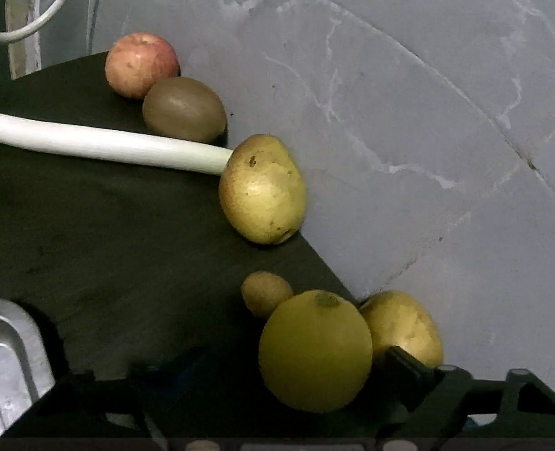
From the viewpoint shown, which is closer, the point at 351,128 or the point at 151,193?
the point at 351,128

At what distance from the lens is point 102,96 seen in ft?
0.846

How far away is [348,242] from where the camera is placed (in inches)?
8.58

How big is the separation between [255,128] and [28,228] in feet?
0.561

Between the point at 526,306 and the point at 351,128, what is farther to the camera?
the point at 351,128

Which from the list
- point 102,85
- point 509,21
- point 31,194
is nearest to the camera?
point 509,21

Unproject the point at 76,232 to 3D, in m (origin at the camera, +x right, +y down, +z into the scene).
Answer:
(-0.123, 0.000, 0.180)

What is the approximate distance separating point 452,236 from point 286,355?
0.353 feet

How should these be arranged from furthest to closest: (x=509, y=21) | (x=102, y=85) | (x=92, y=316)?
(x=102, y=85) > (x=92, y=316) > (x=509, y=21)

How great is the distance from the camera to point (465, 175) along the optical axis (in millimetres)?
147

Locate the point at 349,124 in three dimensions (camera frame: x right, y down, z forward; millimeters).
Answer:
(40, -59, 186)

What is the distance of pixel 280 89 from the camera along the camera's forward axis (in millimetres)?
212

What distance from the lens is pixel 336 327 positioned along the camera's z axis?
0.429 feet

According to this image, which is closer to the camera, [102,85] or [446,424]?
[446,424]

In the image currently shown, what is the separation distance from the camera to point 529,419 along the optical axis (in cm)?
5.0

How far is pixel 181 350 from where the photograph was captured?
161 mm

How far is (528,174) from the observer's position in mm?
122

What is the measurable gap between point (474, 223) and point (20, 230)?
0.859 feet

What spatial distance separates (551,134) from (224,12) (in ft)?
0.747

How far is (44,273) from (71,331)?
0.040 metres

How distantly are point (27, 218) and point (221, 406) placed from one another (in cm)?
16.6

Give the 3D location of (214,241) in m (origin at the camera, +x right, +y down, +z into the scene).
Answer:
(-0.039, 0.009, 0.208)

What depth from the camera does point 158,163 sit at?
0.717 feet
